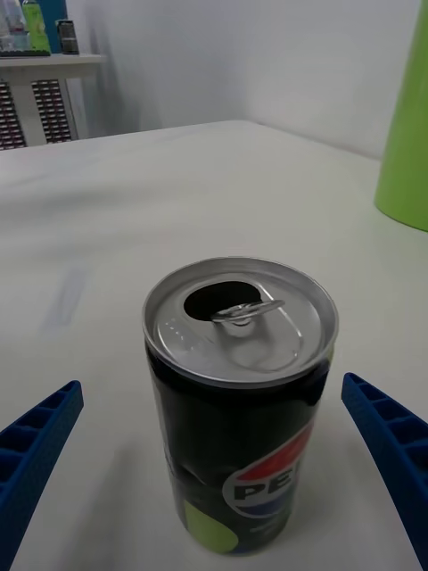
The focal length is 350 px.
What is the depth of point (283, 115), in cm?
71.9
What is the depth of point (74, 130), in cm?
281.2
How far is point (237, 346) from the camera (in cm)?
8.5
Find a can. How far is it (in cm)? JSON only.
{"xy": [240, 373], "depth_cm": 7.8}
